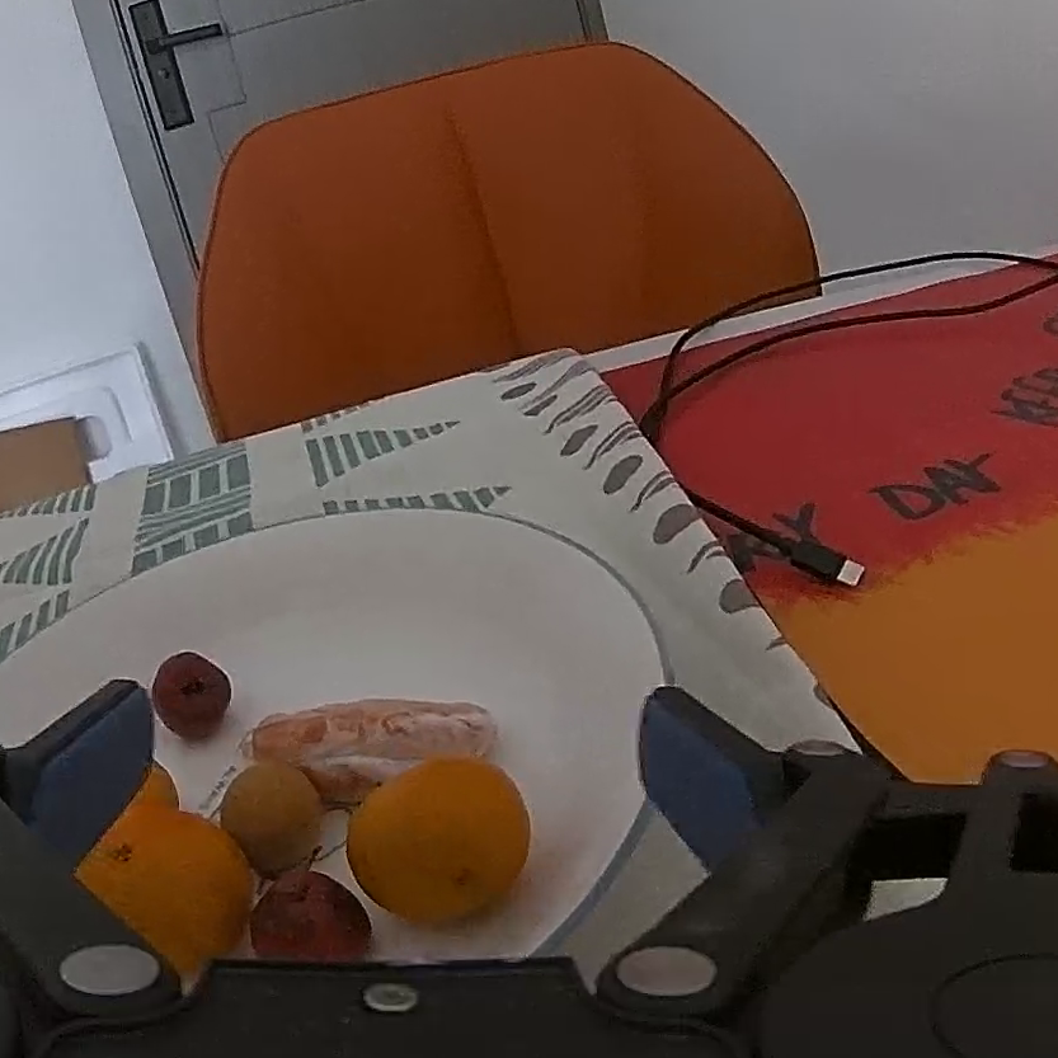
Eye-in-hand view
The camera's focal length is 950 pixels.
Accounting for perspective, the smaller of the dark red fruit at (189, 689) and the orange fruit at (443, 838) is the dark red fruit.
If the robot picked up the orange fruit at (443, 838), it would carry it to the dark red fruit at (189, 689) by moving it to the left in the frame.
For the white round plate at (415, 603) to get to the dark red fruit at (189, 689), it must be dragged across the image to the left.
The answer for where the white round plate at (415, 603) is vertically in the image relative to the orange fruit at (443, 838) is up.
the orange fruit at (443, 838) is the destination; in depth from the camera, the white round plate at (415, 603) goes closer
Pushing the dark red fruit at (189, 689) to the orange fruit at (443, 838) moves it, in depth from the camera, closer
